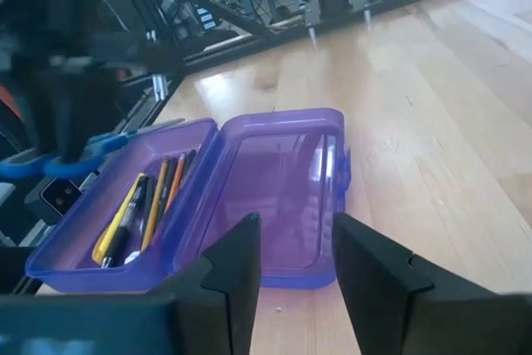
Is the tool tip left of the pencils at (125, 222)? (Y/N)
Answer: N
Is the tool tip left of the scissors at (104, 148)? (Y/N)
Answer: N
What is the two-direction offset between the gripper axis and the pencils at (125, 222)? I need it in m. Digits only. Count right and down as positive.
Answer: -0.157, 0.100
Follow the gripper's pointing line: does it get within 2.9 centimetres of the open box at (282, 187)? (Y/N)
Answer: N
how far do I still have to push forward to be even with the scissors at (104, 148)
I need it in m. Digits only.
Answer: 0.163
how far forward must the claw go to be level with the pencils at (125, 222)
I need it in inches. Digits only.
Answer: 7.5
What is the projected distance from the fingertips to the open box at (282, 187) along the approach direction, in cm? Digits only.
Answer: 18.2
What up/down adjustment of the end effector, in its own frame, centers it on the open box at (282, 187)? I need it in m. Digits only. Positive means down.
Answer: 0.059
